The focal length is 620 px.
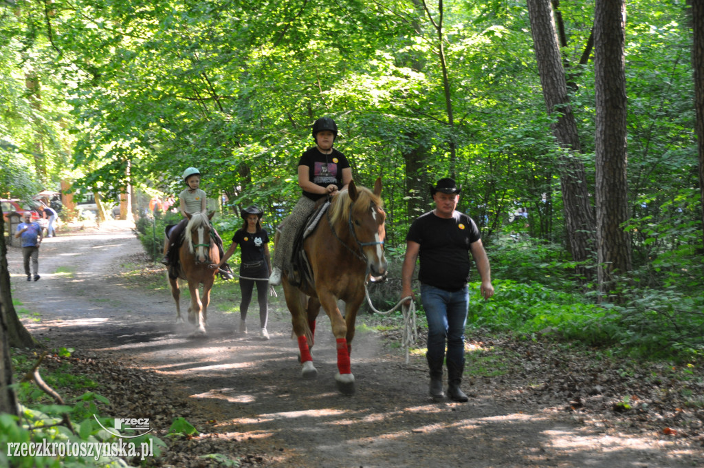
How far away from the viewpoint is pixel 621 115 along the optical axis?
33.4 feet

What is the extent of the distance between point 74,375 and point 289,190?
6.49 m

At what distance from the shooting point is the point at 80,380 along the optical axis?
6.61 meters

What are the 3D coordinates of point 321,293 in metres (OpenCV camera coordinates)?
(-0.36, 0.70, 7.23)

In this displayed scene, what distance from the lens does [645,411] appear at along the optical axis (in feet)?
19.5

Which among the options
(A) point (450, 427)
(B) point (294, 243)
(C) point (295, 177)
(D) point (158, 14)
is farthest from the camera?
(D) point (158, 14)

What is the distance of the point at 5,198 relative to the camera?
30172 mm

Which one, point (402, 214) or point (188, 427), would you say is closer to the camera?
point (188, 427)

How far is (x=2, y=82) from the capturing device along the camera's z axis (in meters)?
25.4

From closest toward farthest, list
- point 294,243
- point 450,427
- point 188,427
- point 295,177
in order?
1. point 188,427
2. point 450,427
3. point 294,243
4. point 295,177

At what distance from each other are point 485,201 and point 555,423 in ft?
27.6

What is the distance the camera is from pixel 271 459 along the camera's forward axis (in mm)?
4945

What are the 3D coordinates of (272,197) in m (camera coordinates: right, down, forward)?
(-1.86, -0.84, 14.41)

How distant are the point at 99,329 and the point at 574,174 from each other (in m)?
9.94

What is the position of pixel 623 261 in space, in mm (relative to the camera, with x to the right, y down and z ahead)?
(4438, 443, 10047)

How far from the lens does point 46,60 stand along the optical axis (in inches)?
938

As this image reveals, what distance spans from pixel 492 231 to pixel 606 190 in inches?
161

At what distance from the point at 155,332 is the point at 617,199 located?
851cm

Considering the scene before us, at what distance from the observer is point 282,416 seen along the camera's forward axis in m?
6.14

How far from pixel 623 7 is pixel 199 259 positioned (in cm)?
836

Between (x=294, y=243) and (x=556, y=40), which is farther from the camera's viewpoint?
(x=556, y=40)

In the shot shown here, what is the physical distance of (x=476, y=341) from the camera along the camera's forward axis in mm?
9789

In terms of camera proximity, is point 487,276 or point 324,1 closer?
point 487,276
